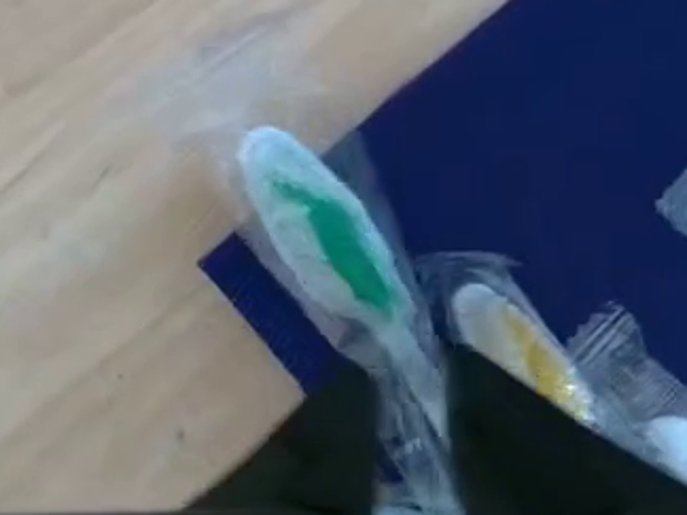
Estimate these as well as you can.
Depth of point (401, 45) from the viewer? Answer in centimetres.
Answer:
12.8
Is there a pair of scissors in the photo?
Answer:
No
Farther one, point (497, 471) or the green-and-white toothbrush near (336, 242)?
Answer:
green-and-white toothbrush near (336, 242)
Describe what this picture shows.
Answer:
A gripper with dark fingers is around a plastic-wrapped white toothbrush with a green patch, above a light wooden surface and a dark blue mat, with another wrapped item with a yellow patch nearby.
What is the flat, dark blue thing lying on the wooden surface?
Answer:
A piece of fabric or a mat
